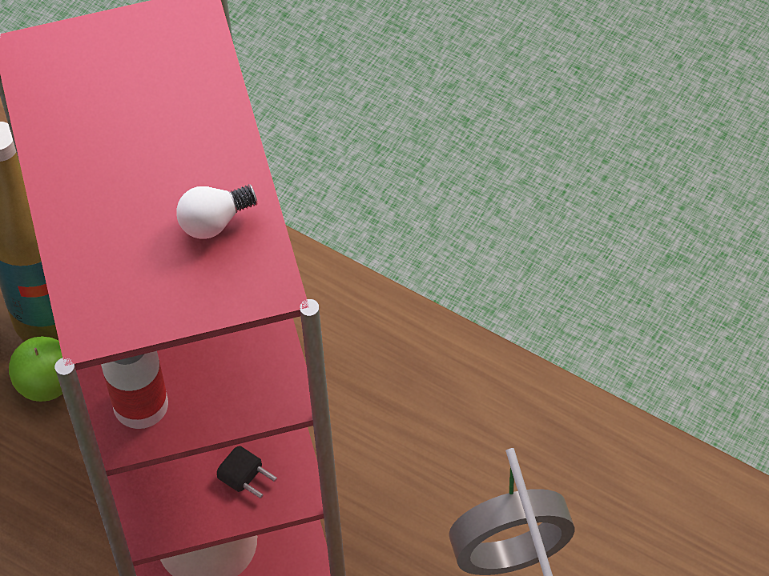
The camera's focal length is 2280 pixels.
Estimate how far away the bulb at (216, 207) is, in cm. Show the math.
True span ≈ 3.2 cm
Opposite edges: (216, 189), (218, 233)
Span in pixels = √((218 - 216)² + (233 - 189)²) = 44 px
Depth = focal length × true span / span in pixels = 2280 × 3.2 / 44 = 165.8 cm
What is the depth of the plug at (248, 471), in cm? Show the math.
True span ≈ 3.2 cm
Opposite edges: (236, 490), (257, 458)
Span in pixels = √((257 - 236)² + (490 - 458)²) = 38 px
Depth = focal length × true span / span in pixels = 2280 × 3.2 / 38 = 192.0 cm
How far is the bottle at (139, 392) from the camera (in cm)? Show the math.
True span ≈ 4.1 cm
Opposite edges: (111, 399), (164, 386)
Span in pixels = √((164 - 111)² + (399 - 386)²) = 55 px
Depth = focal length × true span / span in pixels = 2280 × 4.1 / 55 = 170.0 cm
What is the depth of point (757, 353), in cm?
294.7
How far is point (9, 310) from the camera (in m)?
2.152
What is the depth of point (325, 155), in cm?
312.3
